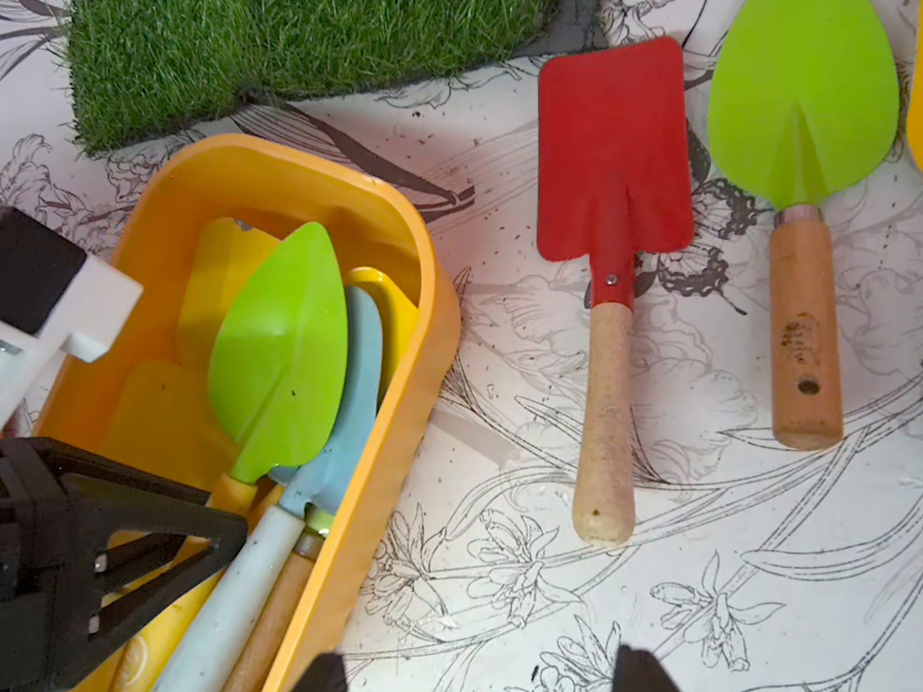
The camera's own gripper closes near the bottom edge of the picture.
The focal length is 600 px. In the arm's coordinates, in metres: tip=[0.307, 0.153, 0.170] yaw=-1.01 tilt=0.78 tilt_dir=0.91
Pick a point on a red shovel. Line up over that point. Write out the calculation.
Red shovel: pixel (611, 151)
Going straight down, the gripper lands at: (608, 588)
Error right in the image ≈ 0.012 m
Error up in the image ≈ 0.173 m
Image right, in the arm's axes = (cos(yaw), sin(yaw)) = (cos(-1.01), sin(-1.01)) = (0.532, -0.847)
Image up, in the arm's axes = (-sin(yaw), cos(yaw)) = (0.847, 0.532)
Move = error right * image right + error up * image up = 0.012 * (0.532, -0.847) + 0.173 * (0.847, 0.532) = (0.153, 0.082) m
Target = tip + move = (0.307, 0.153) + (0.153, 0.082) = (0.460, 0.235) m
Distance to move = sqrt(0.153^2 + 0.082^2) = 0.174 m
Lined up before moving (within 0.02 m)? 0.174 >= 0.02, so no
